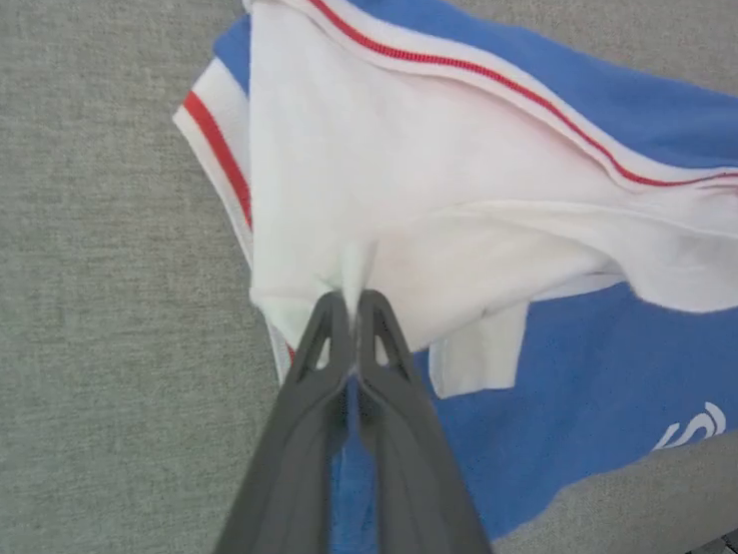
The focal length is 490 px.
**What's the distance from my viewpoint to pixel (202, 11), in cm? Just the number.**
14

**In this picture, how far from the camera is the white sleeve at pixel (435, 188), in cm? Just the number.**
14

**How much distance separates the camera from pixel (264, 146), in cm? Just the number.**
13

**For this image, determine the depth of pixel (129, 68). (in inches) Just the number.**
5

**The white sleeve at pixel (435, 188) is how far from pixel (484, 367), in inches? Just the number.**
2

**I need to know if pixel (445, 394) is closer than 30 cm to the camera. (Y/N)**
Y

